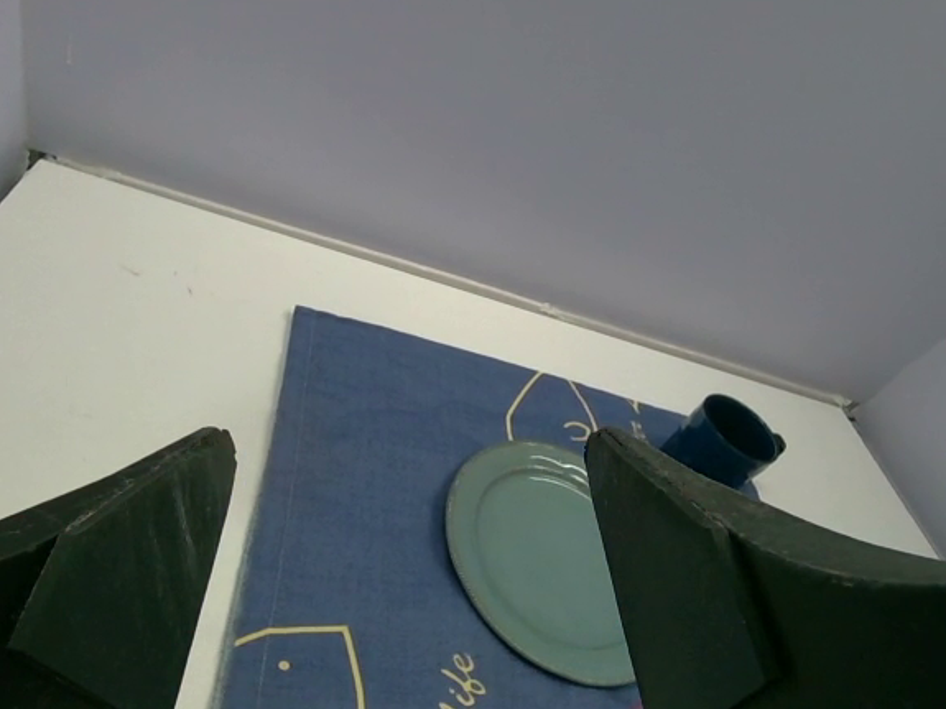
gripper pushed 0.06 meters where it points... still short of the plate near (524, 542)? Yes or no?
yes

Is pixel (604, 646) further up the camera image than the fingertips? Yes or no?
No.

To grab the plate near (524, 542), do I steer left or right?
Looks like right.

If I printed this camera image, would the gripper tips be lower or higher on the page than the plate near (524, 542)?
In the camera image, the gripper tips appear higher than the plate near (524, 542).

